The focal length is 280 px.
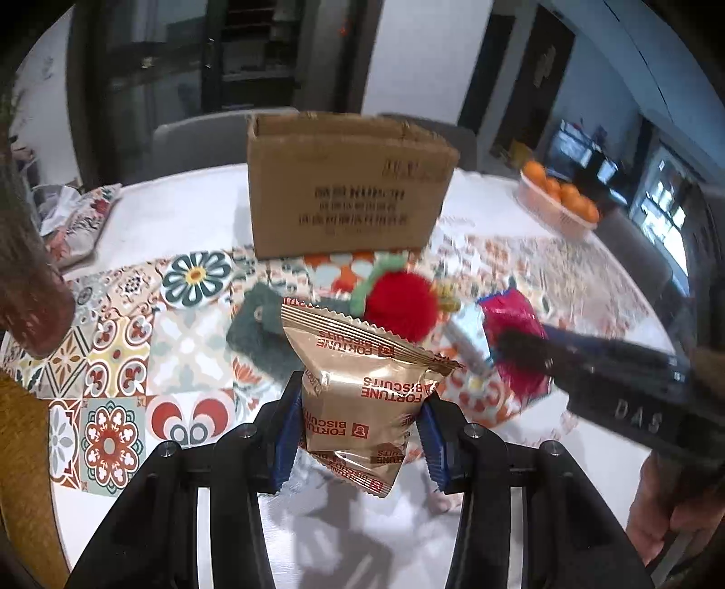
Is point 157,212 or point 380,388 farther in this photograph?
point 157,212

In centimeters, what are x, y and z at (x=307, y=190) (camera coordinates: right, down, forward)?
(-5.3, -12.1, 26.5)

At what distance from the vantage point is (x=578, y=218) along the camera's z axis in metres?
0.491

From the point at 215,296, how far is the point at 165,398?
0.417 feet

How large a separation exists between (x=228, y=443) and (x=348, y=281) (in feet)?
0.884

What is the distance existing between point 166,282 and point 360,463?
31.1 cm

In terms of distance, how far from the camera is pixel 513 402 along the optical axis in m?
0.257

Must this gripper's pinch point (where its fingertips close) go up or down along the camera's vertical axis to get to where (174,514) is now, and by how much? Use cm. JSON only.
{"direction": "down", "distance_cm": 1.7}

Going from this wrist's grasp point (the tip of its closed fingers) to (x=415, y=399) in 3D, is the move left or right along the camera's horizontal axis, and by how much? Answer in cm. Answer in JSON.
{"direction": "right", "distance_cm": 2.0}

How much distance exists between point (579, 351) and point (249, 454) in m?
0.134

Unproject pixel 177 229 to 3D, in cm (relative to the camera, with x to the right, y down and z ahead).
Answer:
(-27.4, -11.8, 34.3)

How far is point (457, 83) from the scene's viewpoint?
43.11 inches

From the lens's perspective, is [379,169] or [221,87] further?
[221,87]

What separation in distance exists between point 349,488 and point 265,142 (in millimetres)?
306

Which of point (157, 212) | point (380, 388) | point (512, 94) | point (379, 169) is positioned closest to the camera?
point (380, 388)

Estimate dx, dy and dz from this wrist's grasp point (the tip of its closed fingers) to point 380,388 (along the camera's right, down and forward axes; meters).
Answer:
(0.007, -0.009, -0.043)

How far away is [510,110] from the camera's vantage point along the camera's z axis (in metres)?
1.951

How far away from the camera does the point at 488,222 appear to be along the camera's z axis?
501 mm

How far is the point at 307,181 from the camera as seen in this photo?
25.7cm

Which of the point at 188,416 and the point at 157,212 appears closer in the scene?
the point at 188,416

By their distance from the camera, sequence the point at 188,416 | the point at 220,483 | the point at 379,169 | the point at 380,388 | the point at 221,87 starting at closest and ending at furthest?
the point at 220,483 → the point at 380,388 → the point at 188,416 → the point at 379,169 → the point at 221,87

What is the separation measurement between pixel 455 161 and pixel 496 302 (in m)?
0.220

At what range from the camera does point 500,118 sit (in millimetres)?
2051

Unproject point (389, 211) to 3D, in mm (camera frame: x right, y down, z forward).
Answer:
(35, -114, 315)

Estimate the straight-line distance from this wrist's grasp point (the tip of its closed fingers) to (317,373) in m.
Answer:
0.044

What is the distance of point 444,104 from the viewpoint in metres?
1.202

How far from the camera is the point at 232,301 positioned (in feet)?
0.923
